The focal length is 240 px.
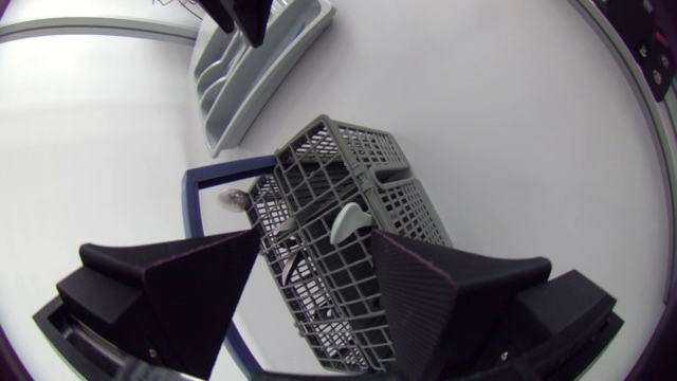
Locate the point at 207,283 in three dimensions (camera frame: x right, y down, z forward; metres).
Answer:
(-0.039, 0.036, 0.065)

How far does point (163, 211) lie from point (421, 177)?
2.207 feet

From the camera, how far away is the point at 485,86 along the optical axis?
0.196 m

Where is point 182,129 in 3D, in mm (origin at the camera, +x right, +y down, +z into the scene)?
(-538, -158, 757)

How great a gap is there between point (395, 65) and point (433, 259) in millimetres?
253

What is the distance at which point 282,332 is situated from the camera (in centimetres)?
44.0

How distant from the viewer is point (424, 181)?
0.247m

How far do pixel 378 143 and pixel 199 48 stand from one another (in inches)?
29.85

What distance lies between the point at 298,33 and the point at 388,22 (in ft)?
0.530

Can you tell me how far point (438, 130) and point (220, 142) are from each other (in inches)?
14.37

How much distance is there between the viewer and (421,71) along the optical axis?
0.782ft

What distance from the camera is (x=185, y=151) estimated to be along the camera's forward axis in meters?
0.723

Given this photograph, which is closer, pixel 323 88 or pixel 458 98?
pixel 458 98

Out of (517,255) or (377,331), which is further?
(517,255)

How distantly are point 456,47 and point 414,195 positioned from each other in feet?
0.553

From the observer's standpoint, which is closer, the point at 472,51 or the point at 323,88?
the point at 472,51

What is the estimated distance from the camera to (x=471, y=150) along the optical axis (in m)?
0.212

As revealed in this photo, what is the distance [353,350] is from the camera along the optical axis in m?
0.171

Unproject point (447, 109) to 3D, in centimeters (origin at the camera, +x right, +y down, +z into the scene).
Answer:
(12.6, -6.6, 22.5)

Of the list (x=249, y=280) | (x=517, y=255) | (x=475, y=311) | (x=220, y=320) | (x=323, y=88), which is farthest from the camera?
(x=249, y=280)

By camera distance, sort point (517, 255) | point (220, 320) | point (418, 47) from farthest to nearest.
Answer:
point (418, 47) > point (517, 255) > point (220, 320)

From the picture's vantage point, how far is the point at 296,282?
0.677 ft

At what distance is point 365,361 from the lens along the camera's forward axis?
15.9cm
